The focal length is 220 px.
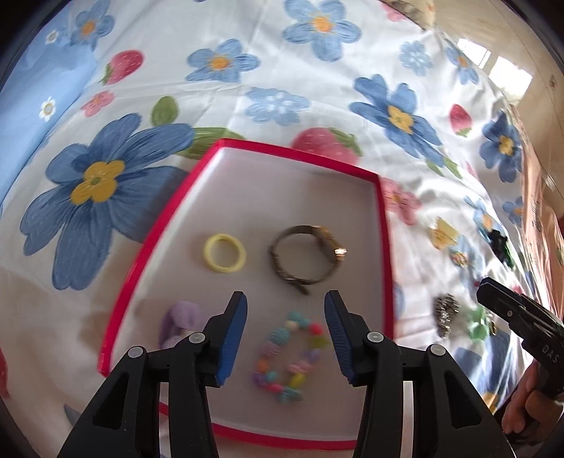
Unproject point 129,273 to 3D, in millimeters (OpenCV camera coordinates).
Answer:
(-127, 26, 142)

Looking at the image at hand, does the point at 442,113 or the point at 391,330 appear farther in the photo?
the point at 442,113

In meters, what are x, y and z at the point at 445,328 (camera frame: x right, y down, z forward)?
(0.178, 0.097, 0.181)

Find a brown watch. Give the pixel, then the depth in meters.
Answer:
(306,255), 0.206 meters

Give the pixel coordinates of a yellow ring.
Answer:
[224,253]

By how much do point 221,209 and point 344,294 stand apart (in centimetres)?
14.9

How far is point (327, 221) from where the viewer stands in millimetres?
232

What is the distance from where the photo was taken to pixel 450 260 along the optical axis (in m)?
0.244

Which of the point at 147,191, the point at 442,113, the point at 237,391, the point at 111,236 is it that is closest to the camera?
the point at 237,391

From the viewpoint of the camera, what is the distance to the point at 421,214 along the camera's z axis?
0.275 meters

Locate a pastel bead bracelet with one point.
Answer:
[289,356]

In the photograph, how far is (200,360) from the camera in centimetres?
6.7

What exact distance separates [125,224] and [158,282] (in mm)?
74

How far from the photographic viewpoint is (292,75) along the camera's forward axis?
355 millimetres

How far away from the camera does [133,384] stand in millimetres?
46

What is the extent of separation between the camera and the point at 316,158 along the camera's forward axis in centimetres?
25.8

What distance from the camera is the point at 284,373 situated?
14.1 cm

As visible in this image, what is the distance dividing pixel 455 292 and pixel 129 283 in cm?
35.8

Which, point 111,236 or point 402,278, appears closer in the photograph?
point 111,236

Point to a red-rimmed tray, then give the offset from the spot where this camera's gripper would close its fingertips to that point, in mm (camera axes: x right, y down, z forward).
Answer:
(382, 225), offset (103, -52, 86)

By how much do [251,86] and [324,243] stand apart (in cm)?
33.8
